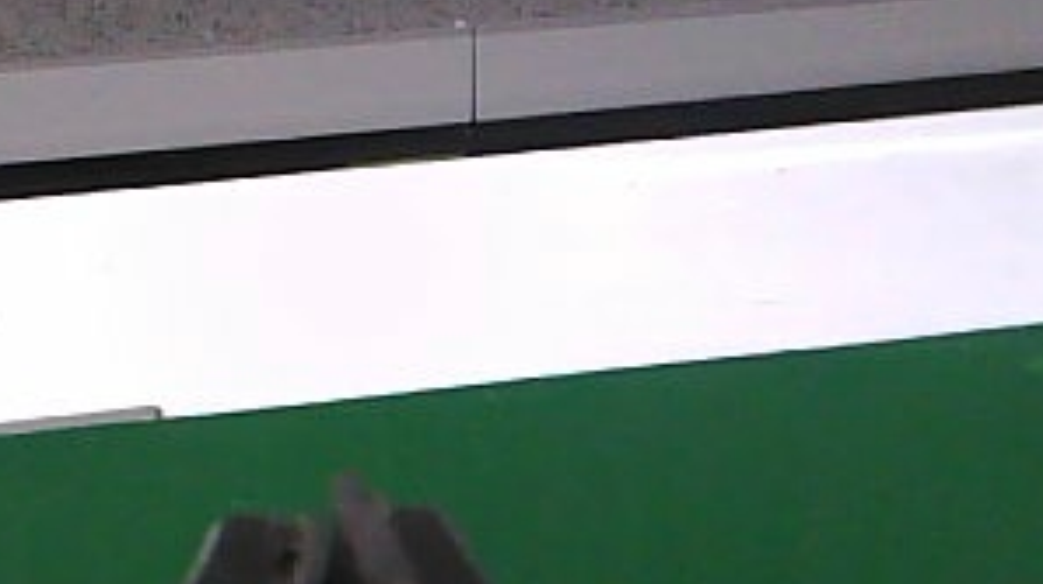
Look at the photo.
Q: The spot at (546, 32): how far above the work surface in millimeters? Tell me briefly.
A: It's 46 mm up.
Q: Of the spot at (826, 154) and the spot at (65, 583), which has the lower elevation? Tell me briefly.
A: It's the spot at (826, 154).
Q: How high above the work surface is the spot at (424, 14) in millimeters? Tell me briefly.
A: It's 61 mm up.
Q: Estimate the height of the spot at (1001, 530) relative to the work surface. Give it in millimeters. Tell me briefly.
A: Its height is 68 mm.
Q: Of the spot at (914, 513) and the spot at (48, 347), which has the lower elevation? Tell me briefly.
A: The spot at (48, 347) is lower.
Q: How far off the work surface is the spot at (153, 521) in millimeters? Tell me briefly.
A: Its height is 67 mm.
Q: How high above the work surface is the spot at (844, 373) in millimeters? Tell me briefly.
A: It's 68 mm up.
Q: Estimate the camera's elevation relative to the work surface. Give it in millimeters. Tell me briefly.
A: The camera is at 364 mm.
